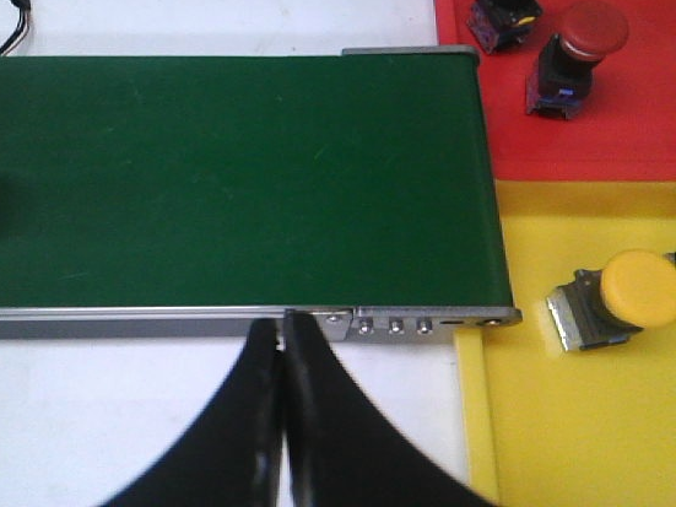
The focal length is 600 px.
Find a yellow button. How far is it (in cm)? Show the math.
Pixel: (639, 279)
Endpoints: (638, 251), (638, 325)
Size in pixels = 325 - 251 = 74 px
Real size ~ 3.6 cm
Depth = focal length * real size / size in pixels = 600 * 3.6 / 74 = 29.2 cm
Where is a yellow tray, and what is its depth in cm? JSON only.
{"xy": [573, 427], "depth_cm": 32.8}
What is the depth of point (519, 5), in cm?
39.3
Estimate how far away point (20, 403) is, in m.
0.344
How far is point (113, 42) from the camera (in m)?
0.442
